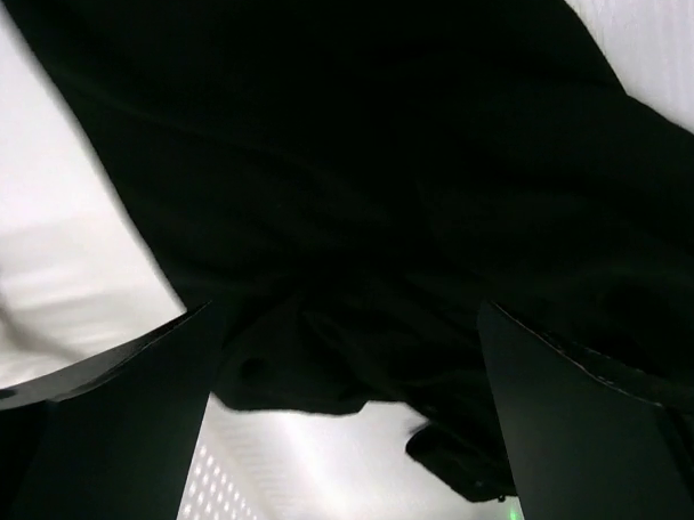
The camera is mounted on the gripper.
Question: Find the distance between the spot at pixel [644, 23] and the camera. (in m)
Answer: The depth is 0.150 m.

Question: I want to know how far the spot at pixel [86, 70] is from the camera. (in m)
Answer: It's about 0.176 m away.

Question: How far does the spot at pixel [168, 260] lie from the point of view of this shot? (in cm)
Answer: I'd estimate 22.1 cm.

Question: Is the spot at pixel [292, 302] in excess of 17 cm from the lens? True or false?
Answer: True.

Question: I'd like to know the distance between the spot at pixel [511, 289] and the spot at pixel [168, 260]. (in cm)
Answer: About 16.3 cm, straight-line.

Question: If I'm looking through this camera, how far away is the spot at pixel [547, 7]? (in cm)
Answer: It's about 14.6 cm away.

